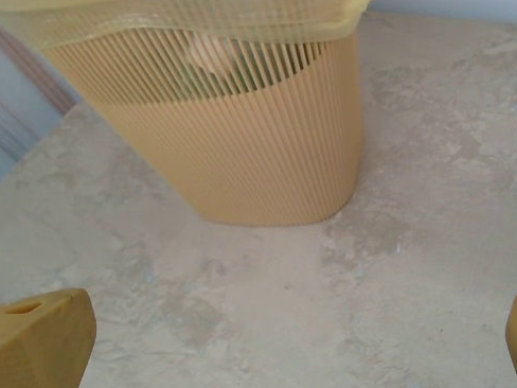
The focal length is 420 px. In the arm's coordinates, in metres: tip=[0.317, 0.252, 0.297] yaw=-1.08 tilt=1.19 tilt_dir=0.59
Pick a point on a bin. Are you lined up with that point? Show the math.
Bin: pixel (209, 45)
Going straight down, the gripper lands: below the picture
Gap right in the picture: about -0.065 m
Gap up in the picture: about 0.179 m
Picture right, in the arm's axes = (cos(yaw), sin(yaw)) = (cos(-1.08), sin(-1.08)) = (0.471, -0.882)
Picture up, in the arm's axes = (-sin(yaw), cos(yaw)) = (0.882, 0.471)
Move = gap right * picture right + gap up * picture up = -0.065 * (0.471, -0.882) + 0.179 * (0.882, 0.471) = (0.127, 0.142) m
Goal = tip + move = (0.317, 0.252) + (0.127, 0.142) = (0.444, 0.394) m
Length of the move = sqrt(0.127^2 + 0.142^2) = 0.191 m
Lined up (within 0.02 m)? 0.191 >= 0.02, so no
